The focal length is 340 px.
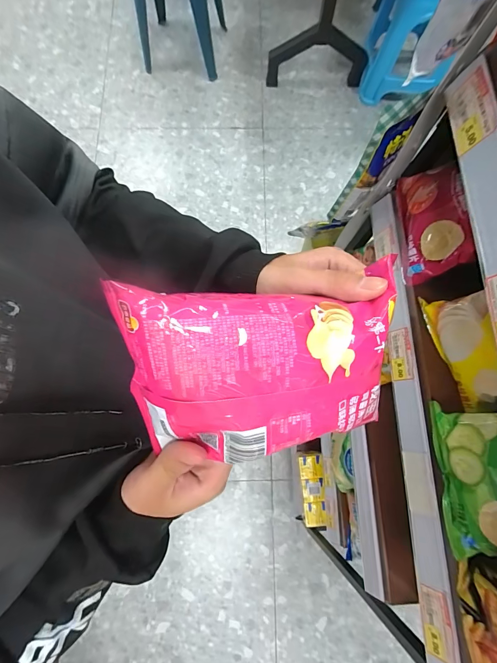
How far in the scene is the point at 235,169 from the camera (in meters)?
1.627

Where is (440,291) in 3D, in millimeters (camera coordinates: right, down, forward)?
(246, -51, 437)

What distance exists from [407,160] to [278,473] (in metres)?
1.097

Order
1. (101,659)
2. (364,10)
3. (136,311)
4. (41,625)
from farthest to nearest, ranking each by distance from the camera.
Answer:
1. (364,10)
2. (101,659)
3. (41,625)
4. (136,311)

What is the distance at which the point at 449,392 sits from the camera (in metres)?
0.429

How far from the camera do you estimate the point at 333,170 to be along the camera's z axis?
5.327 ft

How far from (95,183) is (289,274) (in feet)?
0.693

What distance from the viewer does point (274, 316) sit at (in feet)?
0.636

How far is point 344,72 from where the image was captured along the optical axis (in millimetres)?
1702

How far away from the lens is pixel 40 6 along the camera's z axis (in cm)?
174.7

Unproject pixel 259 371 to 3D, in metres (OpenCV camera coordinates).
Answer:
(0.006, 0.022, 0.189)

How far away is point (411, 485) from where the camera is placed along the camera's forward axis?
43.3 cm

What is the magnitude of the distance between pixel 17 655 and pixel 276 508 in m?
1.077

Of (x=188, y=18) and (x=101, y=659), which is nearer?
(x=101, y=659)

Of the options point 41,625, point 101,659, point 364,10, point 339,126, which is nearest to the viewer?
point 41,625

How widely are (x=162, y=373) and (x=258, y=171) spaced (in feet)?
5.363

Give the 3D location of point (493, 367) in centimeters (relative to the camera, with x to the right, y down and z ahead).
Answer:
(27.6, 4.0, 38.3)

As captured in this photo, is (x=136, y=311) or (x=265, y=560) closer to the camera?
(x=136, y=311)

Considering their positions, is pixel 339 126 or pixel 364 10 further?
pixel 364 10

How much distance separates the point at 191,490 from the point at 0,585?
0.473 ft

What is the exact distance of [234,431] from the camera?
7.79 inches

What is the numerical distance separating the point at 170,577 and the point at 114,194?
1.297 metres

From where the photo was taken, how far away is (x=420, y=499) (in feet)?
1.378
